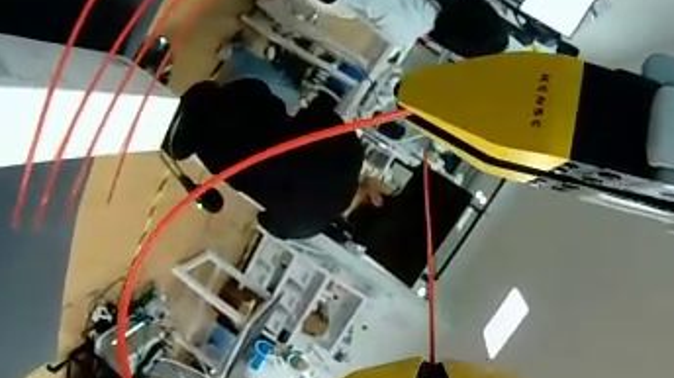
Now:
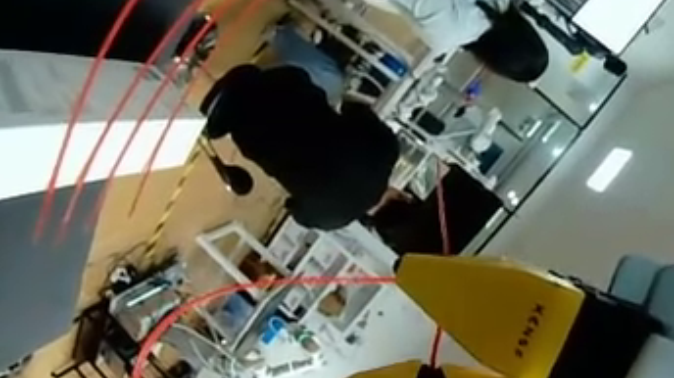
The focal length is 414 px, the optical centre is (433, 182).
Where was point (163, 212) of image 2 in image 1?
[137, 244]
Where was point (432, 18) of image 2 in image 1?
[384, 18]
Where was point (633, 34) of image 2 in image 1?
[581, 17]
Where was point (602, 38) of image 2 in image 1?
[551, 24]
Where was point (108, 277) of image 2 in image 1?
[90, 316]
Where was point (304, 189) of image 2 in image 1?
[276, 197]
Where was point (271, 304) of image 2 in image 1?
[254, 329]
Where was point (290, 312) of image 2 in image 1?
[275, 336]
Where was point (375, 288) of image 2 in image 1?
[356, 303]
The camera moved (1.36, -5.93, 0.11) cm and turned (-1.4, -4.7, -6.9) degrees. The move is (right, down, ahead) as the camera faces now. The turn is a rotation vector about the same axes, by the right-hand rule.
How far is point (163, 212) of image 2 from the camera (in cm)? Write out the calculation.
In image 1: (137, 244)
Lens distortion: too large to triangulate
Depth by eye ≈ 207.4 cm
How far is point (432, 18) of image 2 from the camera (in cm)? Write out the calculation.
In image 1: (384, 18)
Lens distortion: too large to triangulate
Depth by eye ≈ 123.3 cm
